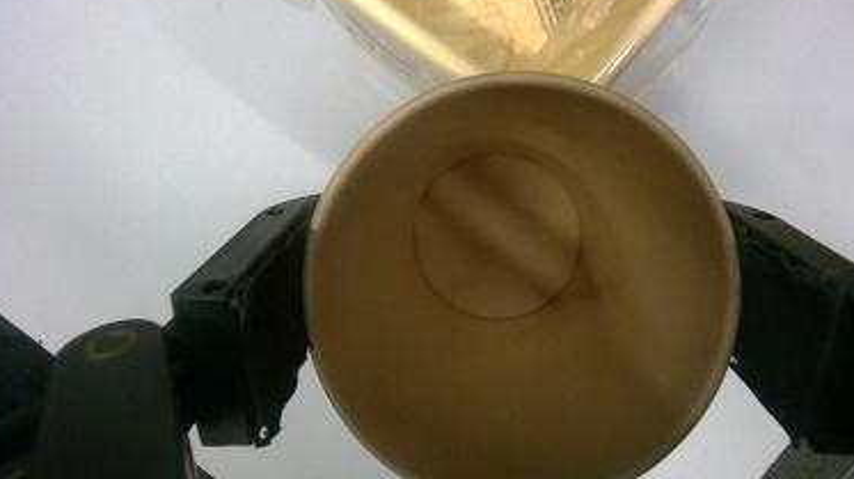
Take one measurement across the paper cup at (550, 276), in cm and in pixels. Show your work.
Actual span ~ 6.8 cm
Endpoints: (307, 276), (738, 276)
Apparent span = 738 - 307 = 431 px
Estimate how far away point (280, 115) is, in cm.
30.5
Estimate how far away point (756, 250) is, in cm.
8.0
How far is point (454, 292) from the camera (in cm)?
16.0
